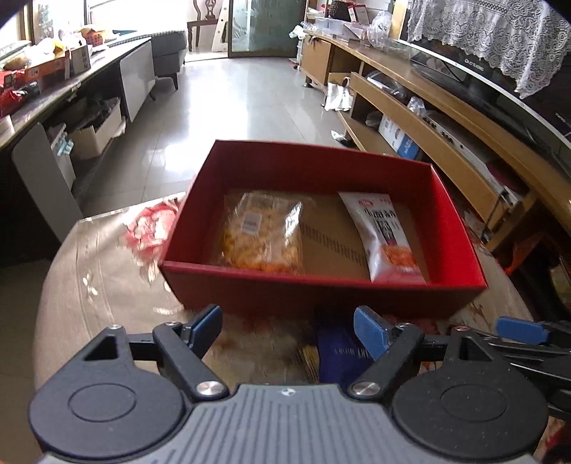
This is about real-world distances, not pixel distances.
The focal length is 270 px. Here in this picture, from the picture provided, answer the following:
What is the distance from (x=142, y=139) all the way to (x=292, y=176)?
3.008 feet

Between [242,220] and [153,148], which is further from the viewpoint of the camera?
[153,148]

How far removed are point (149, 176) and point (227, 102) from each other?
2.176 feet

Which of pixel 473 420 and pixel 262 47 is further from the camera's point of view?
pixel 262 47

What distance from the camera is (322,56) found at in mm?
1043

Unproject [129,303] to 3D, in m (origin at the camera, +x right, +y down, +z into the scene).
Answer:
(-0.155, 0.054, 0.221)

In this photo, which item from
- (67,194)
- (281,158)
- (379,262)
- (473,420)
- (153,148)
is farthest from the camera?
(153,148)

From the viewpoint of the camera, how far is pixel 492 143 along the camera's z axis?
0.33 m

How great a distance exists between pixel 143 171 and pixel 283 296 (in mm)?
804

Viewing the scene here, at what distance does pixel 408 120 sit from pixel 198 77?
1.57 meters

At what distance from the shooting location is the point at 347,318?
0.689ft

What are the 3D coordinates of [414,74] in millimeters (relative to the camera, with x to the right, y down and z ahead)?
(355, -492, 570)

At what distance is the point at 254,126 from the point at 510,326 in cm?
107.2

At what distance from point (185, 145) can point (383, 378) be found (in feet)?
3.30

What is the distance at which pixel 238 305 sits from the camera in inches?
8.45

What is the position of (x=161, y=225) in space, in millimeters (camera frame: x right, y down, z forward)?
(-147, -26, 281)

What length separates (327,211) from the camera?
314 mm

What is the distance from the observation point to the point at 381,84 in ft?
2.13

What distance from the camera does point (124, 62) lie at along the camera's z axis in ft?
2.06

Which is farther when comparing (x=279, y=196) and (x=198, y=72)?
(x=198, y=72)

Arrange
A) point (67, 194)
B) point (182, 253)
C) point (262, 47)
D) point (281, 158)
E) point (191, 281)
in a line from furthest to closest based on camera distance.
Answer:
point (262, 47) > point (67, 194) > point (281, 158) > point (182, 253) > point (191, 281)

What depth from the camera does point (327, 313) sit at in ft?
0.69

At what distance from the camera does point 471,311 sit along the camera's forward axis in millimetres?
248
